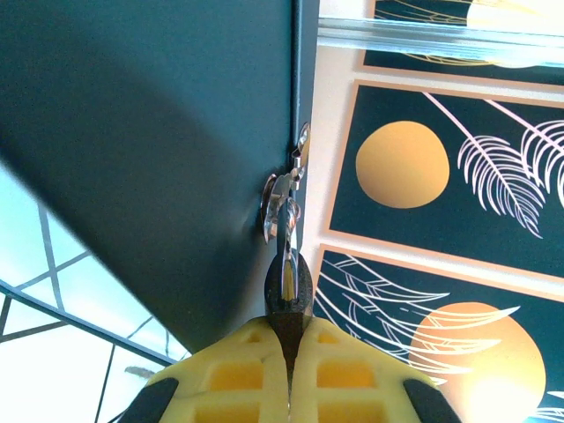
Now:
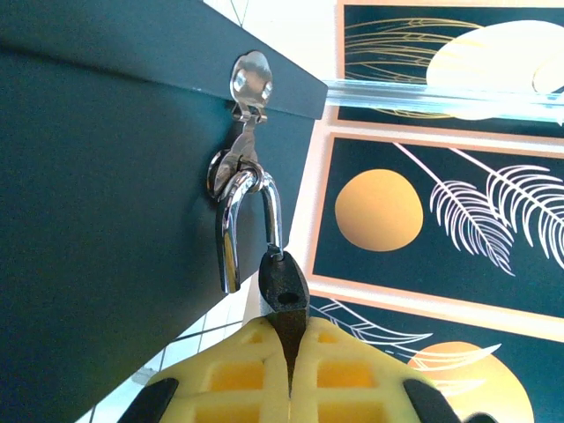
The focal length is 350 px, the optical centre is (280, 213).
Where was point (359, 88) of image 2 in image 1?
[389, 29]
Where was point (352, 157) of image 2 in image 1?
[377, 107]
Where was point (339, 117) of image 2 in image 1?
[365, 62]
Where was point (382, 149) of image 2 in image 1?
[410, 99]
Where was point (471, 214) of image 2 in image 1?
[501, 172]
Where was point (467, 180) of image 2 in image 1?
[501, 135]
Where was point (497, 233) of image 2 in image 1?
[528, 194]
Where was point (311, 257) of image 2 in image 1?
[328, 213]
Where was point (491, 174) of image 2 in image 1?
[528, 129]
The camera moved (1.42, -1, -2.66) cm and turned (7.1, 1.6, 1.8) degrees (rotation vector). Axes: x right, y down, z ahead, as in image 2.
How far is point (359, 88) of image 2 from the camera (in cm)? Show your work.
Same point in image 1: (389, 29)
Lens distortion: small
With the camera's turn undone = (389, 29) rotated by (-7.1, -1.6, -1.8) degrees = (368, 79)
Shift in x = 368 - 359 = 9 px, too small to triangulate
Estimated depth: about 76.6 cm
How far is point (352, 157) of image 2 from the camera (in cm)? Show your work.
Same point in image 1: (377, 107)
Lens distortion: small
With the camera's turn undone = (377, 107) rotated by (-7.1, -1.6, -1.8) degrees = (361, 151)
Shift in x = 361 - 352 = 9 px, too small to triangulate
Estimated depth: about 76.3 cm
